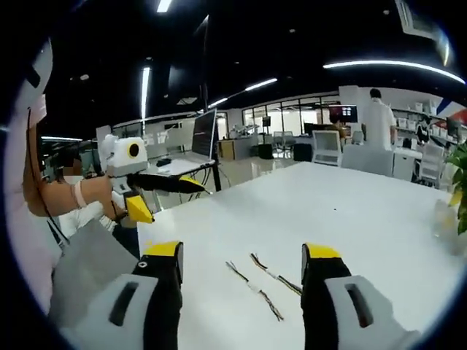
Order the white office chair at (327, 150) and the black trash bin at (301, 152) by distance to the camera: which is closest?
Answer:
the white office chair
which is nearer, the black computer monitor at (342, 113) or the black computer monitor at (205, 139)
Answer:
the black computer monitor at (205, 139)
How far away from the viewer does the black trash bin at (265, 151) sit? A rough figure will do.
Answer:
480 cm
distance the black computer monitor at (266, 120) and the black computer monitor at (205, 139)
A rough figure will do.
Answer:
442 cm
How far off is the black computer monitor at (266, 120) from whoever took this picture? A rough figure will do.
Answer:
470 cm
